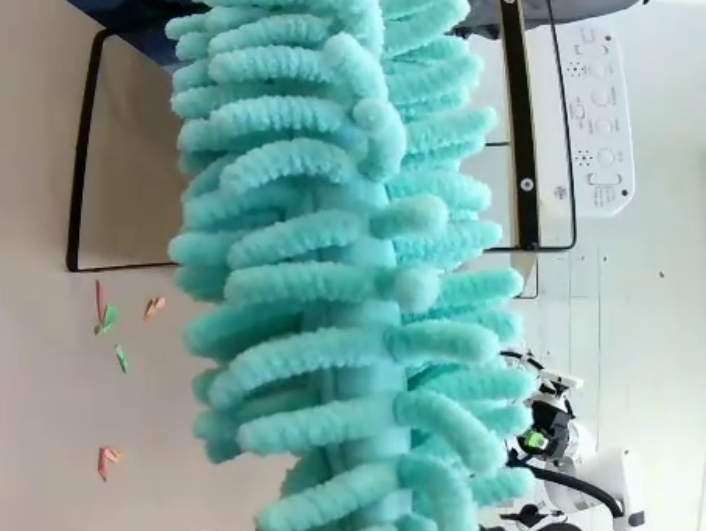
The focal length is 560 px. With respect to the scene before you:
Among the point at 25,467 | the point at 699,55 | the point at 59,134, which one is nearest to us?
the point at 25,467

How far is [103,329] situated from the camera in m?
0.454

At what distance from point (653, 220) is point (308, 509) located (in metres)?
4.242

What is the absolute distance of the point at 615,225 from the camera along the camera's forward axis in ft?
12.347

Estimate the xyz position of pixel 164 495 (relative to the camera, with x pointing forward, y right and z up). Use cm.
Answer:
(51.5, -19.4, -23.1)

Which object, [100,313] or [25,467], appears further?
[100,313]

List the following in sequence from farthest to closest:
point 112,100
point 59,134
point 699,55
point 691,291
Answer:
point 691,291
point 699,55
point 112,100
point 59,134

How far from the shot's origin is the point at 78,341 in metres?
0.422

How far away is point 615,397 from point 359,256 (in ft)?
13.262

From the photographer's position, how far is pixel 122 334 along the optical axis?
0.478 m

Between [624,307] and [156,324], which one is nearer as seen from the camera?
[156,324]

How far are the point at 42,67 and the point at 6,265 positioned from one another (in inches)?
6.39

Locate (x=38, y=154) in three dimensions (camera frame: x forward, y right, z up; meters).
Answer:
(0.384, -0.242, 0.091)

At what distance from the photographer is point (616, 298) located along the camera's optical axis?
368.9 cm

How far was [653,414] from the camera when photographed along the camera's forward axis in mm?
3473

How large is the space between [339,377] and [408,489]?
0.022 metres

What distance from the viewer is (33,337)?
0.371 meters

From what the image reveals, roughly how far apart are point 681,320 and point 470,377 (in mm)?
4160

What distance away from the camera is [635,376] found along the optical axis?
3.561 m

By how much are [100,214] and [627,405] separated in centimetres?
389.5

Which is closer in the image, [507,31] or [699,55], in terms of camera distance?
[507,31]

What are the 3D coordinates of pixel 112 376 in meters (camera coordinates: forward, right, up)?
(0.460, -0.214, -0.094)

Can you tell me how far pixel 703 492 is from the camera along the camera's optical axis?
10.773ft
